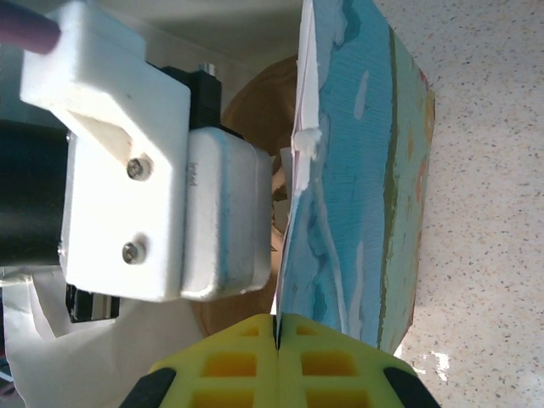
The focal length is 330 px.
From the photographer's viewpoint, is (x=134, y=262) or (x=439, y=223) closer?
(x=134, y=262)

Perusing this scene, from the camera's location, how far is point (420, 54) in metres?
0.326

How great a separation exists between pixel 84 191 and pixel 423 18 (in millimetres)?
358

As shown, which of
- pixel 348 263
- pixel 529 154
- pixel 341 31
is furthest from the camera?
pixel 529 154

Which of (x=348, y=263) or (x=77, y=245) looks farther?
(x=348, y=263)

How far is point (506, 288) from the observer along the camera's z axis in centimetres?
30.4

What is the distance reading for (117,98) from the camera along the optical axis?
71 millimetres

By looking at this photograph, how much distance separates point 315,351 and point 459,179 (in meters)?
0.303

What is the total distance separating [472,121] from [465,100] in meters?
0.021

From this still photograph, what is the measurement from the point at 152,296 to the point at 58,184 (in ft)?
0.214

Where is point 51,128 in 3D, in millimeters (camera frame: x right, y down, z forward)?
(-83, -29, 123)

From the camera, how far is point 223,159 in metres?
0.077

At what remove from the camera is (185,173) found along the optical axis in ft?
0.257

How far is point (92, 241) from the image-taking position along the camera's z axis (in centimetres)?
8.6

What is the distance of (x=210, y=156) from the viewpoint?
0.076 m

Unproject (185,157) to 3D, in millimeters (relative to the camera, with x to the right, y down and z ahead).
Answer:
(-21, -12, 78)

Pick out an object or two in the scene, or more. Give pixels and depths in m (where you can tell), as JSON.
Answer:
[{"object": "worktop", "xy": [484, 127], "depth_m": 0.309}, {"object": "paper bag", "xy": [365, 170]}]

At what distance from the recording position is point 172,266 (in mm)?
76
